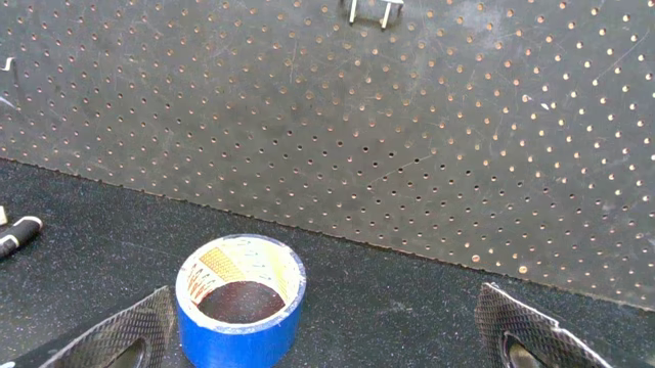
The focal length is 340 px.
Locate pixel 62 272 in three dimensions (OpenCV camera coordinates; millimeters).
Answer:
(-213, 69, 270)

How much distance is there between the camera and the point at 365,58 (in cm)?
30.1

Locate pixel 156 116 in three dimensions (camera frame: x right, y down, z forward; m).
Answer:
(-0.176, -0.074, 0.346)

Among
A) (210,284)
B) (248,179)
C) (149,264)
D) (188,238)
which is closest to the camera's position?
(210,284)

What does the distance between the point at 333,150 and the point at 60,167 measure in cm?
31.3

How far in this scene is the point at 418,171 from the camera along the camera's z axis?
334 millimetres

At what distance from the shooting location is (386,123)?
0.320 m

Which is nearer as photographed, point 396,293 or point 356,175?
point 396,293

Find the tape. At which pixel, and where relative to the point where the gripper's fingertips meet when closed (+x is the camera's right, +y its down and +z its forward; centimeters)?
(241, 301), offset (-7.1, 6.4, 17.8)

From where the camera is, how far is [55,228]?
1.012ft

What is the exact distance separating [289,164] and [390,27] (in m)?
0.159

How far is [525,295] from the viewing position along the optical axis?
344 mm

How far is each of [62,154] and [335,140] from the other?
308 millimetres

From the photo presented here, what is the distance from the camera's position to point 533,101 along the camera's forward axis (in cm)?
29.8

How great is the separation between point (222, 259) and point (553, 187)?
314 millimetres

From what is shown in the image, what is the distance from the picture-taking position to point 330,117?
32.5 cm

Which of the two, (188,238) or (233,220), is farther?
(233,220)

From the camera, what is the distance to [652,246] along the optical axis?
335mm
